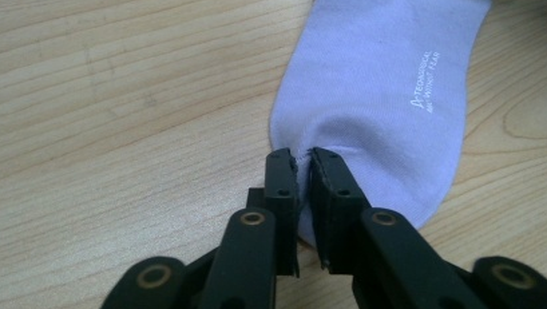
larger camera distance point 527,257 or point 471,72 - point 471,72
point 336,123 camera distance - 10.3 cm
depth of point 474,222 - 11.6 cm
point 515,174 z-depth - 12.5 cm
